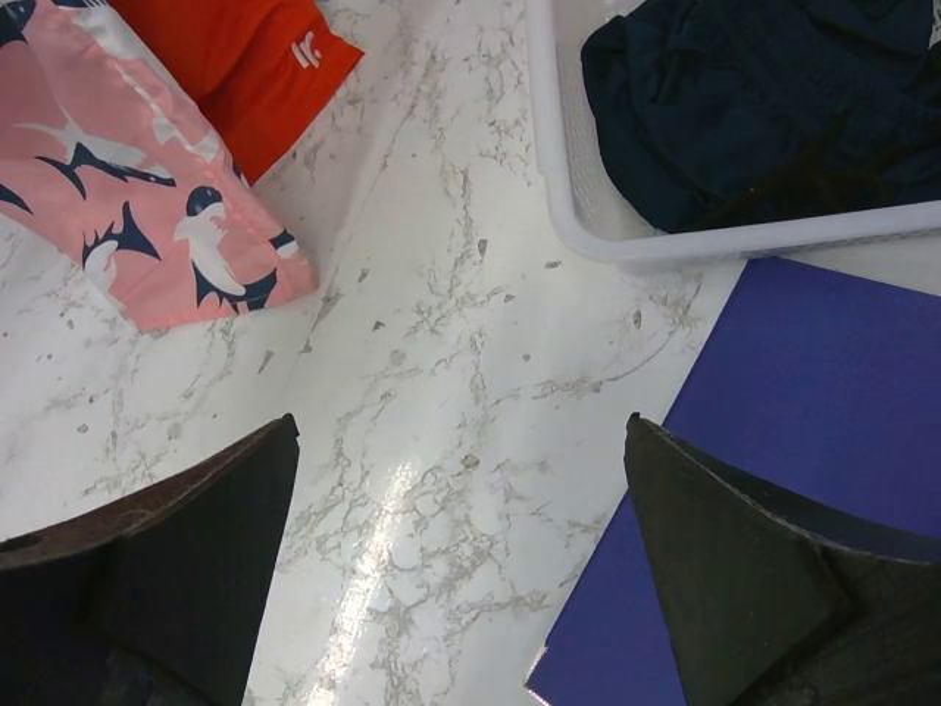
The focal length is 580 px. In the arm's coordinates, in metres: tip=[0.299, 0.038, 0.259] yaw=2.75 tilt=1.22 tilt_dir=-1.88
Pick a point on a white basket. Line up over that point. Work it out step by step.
White basket: at (553, 52)
Spot straight below the gripper: (548, 508)
Gap right in the image ~ 0.029 m
Gap up in the image ~ 0.262 m
Image right, in the arm's axes = (cos(yaw), sin(yaw)) = (cos(2.75), sin(2.75)) = (-0.924, 0.382)
Image up, in the arm's axes = (-sin(yaw), cos(yaw)) = (-0.382, -0.924)
Move = gap right * image right + gap up * image up = 0.029 * (-0.924, 0.382) + 0.262 * (-0.382, -0.924) = (-0.127, -0.231) m
Goal = tip + move = (0.299, 0.038) + (-0.127, -0.231) = (0.172, -0.193) m
Distance to move = sqrt((-0.127)**2 + (-0.231)**2) = 0.264 m
Lined up to begin with (within 0.02 m)? 0.264 >= 0.02, so no
